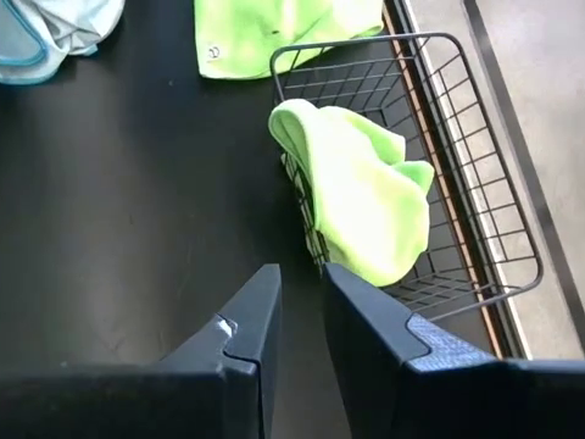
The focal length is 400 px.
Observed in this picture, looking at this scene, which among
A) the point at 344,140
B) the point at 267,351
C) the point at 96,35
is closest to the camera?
the point at 267,351

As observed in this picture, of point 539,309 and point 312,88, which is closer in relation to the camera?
point 312,88

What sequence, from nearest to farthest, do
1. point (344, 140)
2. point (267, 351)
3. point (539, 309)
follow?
point (267, 351) → point (344, 140) → point (539, 309)

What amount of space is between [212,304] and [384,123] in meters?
0.324

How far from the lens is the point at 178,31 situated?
0.488 m

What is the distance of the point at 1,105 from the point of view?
0.411 meters

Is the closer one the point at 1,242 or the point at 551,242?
the point at 1,242

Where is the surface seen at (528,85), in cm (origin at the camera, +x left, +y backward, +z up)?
(-108.7, -186.9, 61.6)

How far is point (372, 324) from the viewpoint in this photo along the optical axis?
0.229 ft

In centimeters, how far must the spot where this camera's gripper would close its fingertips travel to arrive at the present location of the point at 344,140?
27.9

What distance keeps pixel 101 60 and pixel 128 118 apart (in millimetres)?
81

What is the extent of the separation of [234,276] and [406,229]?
0.193m

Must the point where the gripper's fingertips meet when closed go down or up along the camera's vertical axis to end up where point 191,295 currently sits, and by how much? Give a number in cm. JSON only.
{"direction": "down", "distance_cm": 6.4}

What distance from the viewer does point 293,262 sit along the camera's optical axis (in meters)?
0.463

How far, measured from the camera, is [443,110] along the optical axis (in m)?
0.547

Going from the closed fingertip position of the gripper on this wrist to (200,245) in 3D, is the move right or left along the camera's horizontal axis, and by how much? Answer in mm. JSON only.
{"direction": "left", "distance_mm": 108}

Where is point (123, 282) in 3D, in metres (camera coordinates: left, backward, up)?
(0.178, -0.407, -0.066)

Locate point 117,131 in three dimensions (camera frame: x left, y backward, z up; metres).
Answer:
(0.199, -0.439, 0.101)

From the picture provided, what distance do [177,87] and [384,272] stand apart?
322 mm

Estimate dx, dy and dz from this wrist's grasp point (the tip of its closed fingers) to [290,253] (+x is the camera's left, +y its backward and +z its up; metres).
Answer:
(0.007, -0.355, -0.021)

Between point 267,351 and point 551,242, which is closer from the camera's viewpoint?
point 267,351

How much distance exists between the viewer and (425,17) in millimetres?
1801

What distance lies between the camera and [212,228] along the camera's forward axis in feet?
1.462

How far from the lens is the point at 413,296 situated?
0.492 m

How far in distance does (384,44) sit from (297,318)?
400mm

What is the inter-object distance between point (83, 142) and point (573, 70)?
230.9 cm

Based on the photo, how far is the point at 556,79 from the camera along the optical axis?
192.5 cm
